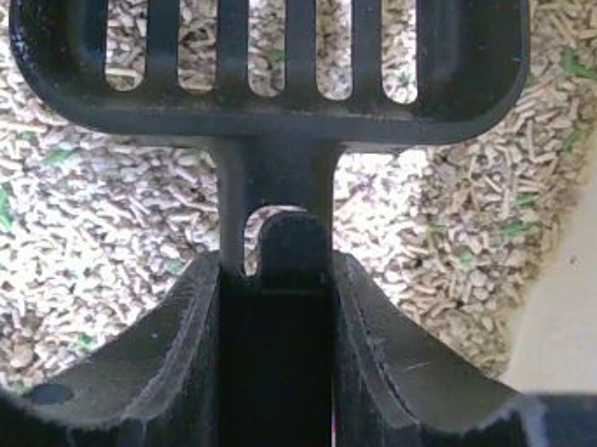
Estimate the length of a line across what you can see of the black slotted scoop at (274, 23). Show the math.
Actual size: about 10.1 cm
Opposite edges: (11, 22), (526, 24)
Size in the image = sqrt((526 - 11)^2 + (24 - 22)^2) = 515 px
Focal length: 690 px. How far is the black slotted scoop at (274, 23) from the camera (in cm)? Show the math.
Depth = focal length * actual size / size in the image = 690 * 10.1 / 515 = 13.5 cm
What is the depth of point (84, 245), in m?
0.177
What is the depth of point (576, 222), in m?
0.199
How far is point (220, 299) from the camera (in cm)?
12.5
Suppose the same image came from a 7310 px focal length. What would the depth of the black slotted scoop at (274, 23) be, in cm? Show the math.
Depth = focal length * actual size / size in the image = 7310 * 10.1 / 515 = 143.4 cm
